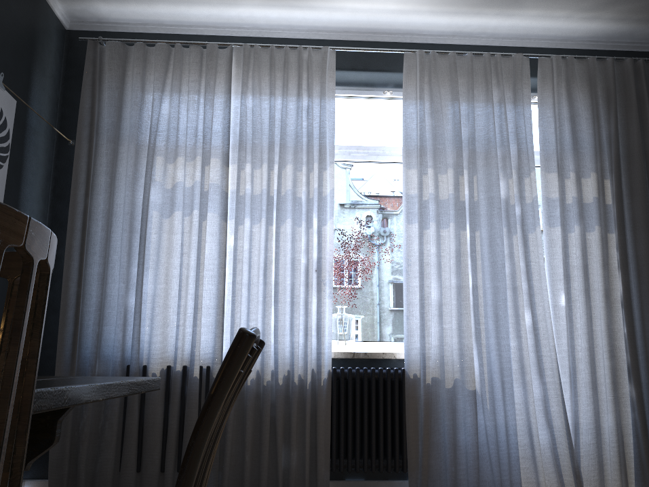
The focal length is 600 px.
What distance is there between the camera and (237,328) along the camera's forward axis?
3.51 m

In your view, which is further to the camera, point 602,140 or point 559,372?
point 602,140

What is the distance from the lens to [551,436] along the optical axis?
3440mm

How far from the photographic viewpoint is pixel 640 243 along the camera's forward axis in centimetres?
376

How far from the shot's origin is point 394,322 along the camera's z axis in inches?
157

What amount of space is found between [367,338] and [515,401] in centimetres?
99

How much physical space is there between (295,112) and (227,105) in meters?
0.43

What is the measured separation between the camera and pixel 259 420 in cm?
345

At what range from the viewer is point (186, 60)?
3.90m

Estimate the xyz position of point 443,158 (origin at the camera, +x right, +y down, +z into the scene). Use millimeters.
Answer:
(745, -534, 3782)

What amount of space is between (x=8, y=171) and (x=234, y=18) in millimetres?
1728

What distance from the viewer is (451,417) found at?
346cm

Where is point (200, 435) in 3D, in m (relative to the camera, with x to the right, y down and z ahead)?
(-0.18, 0.27, 0.85)

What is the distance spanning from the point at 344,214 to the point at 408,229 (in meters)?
0.57

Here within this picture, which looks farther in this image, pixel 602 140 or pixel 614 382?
pixel 602 140

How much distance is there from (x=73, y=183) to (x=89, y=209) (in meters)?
0.18

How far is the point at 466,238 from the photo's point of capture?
12.1ft

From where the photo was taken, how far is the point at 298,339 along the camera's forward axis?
3.51m

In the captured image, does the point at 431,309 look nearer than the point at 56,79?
Yes

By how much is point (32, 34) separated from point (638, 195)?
12.5 ft

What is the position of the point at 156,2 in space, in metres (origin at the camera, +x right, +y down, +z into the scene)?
(-1.06, -1.53, 3.83)
